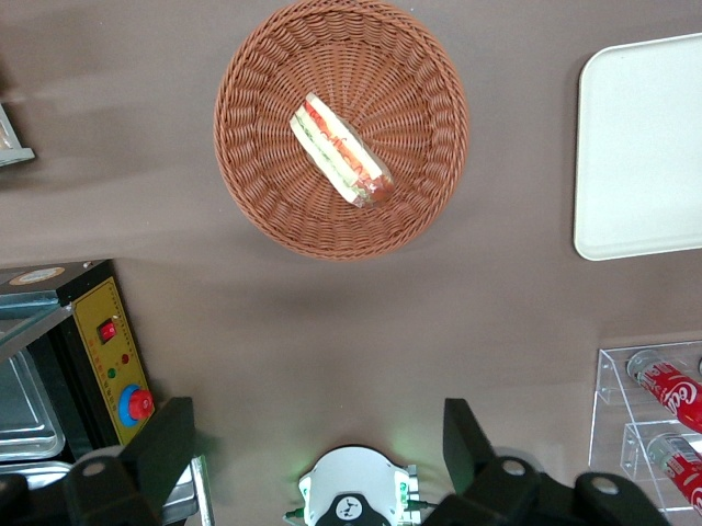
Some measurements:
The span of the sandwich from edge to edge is 5.2 centimetres.
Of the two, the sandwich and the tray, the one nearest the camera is the sandwich.
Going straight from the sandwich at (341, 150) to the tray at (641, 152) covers 38.9 centimetres.
